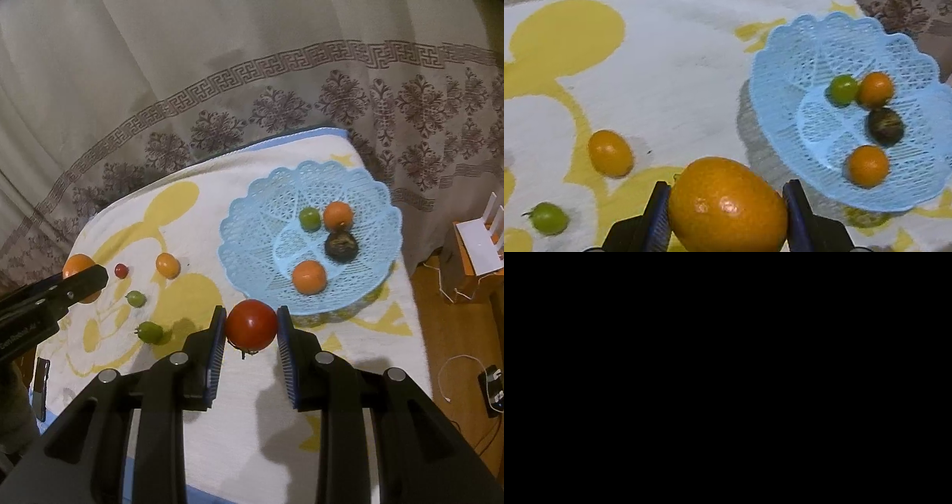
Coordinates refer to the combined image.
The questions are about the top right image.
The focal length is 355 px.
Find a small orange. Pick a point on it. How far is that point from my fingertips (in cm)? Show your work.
Where the fingertips would meet: at (727, 192), depth ≈ 13.1 cm
Small orange: at (611, 153), depth ≈ 28.6 cm
Forward = object depth − fingertip depth = 28.6 − 13.1 = 15.5 cm
Right of the fingertips ≈ -9.8 cm
Down from the fingertips ≈ 1.1 cm
Distance = √(forward² + right² + down²) = √(15.5² + (-9.8)² + 1.1²) = 18.4 cm
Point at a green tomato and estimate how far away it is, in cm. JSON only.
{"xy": [547, 219], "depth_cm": 25.3}
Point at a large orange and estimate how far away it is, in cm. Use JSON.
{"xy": [727, 221], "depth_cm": 9.7}
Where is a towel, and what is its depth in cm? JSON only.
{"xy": [674, 43], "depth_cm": 39.3}
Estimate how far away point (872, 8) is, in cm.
55.6
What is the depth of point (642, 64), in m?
0.375
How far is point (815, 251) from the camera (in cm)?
7.8
